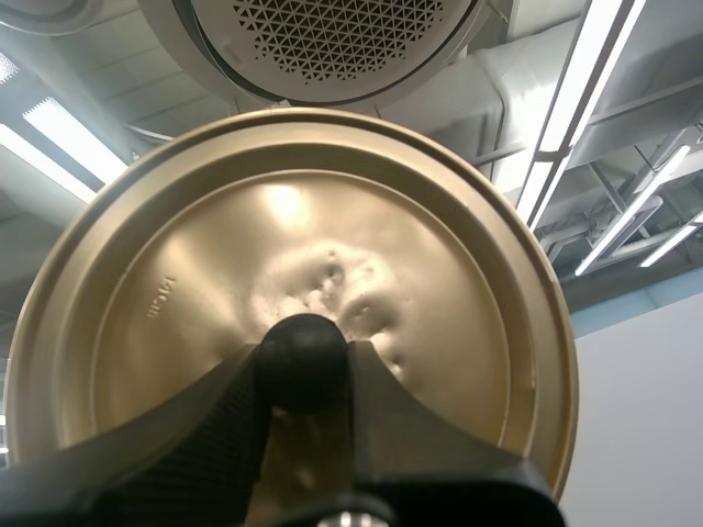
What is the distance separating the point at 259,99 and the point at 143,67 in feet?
3.432

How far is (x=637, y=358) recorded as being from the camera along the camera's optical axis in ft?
1.687

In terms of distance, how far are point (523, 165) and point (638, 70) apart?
2.210 feet

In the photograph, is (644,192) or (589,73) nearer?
(589,73)

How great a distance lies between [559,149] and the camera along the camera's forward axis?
2.101 m

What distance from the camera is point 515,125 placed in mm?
2114

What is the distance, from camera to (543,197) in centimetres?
245.2

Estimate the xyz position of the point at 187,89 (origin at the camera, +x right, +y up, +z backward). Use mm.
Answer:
(-857, 862, -2113)

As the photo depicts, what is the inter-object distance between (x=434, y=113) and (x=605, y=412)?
168.2 centimetres

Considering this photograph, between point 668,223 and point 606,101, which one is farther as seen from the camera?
point 668,223

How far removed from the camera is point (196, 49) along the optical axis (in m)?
1.134

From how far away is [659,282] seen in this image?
17.120ft

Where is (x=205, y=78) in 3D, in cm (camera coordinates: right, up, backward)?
(-43.9, 52.6, -121.3)

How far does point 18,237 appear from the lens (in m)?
2.218

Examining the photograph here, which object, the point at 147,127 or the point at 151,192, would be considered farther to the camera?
the point at 147,127

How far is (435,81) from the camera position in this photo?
6.525 feet

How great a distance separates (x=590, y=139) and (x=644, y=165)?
161.9cm
